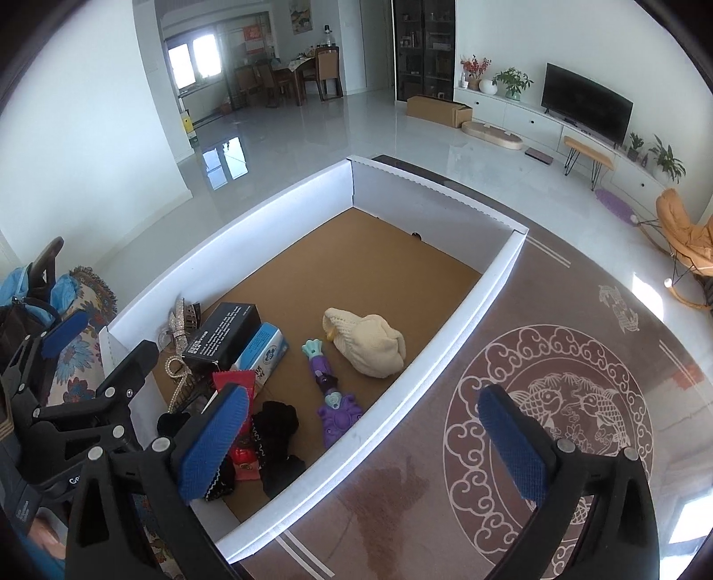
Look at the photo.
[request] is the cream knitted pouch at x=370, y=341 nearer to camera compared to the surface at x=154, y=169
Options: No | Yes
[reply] Yes
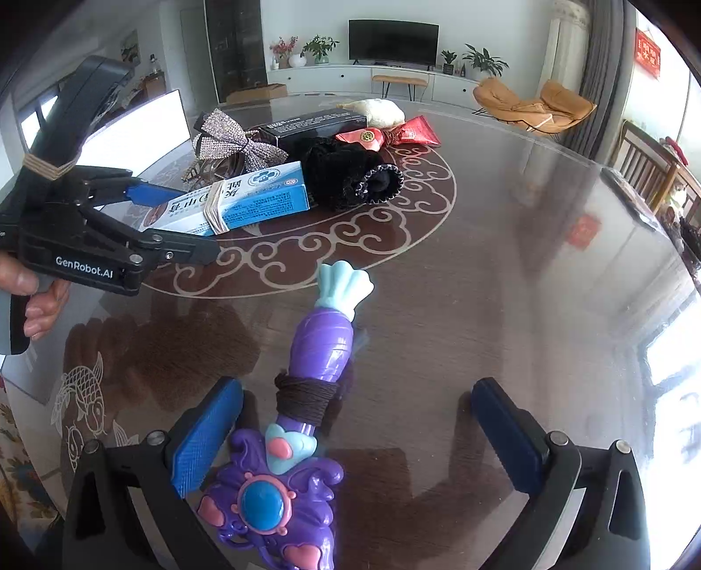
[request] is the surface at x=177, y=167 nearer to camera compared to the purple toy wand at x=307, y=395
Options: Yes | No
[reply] No
